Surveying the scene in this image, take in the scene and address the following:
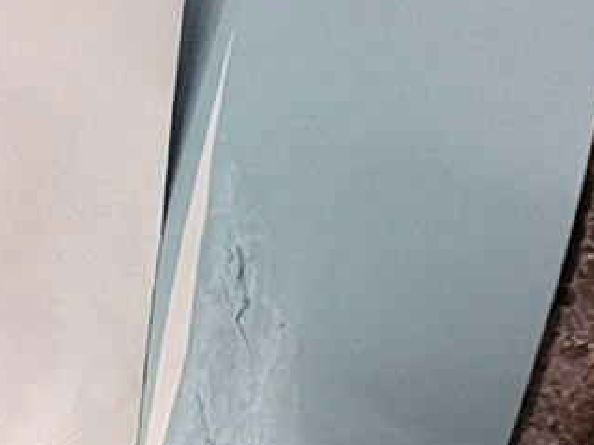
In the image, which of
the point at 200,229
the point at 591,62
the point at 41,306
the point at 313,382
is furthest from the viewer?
the point at 41,306

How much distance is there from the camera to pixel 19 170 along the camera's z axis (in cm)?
16.8

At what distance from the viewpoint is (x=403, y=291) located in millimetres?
115

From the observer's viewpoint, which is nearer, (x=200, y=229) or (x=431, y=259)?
(x=431, y=259)

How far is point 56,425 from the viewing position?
0.598 ft

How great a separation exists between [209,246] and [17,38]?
77mm

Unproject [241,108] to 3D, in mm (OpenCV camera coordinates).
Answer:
(-13, -27, 149)

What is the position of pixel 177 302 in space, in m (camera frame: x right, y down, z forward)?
(-0.030, 0.020, 0.159)

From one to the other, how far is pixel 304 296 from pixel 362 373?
0.068 feet

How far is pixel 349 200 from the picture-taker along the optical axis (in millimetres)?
125

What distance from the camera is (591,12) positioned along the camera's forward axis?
0.096 m

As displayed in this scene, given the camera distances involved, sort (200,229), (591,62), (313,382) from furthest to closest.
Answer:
(200,229)
(313,382)
(591,62)

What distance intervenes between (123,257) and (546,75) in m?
0.118

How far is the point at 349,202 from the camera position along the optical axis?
0.411 feet

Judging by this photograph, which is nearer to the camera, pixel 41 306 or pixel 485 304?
pixel 485 304

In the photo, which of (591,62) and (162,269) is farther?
(162,269)

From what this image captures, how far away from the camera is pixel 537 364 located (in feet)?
0.324

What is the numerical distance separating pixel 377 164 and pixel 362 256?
0.70 inches

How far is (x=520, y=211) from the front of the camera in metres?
0.102

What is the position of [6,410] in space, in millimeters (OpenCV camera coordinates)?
(-95, 60, 188)

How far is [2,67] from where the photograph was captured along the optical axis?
6.26 inches

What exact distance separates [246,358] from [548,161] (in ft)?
0.256

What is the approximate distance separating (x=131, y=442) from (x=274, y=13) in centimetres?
12.1
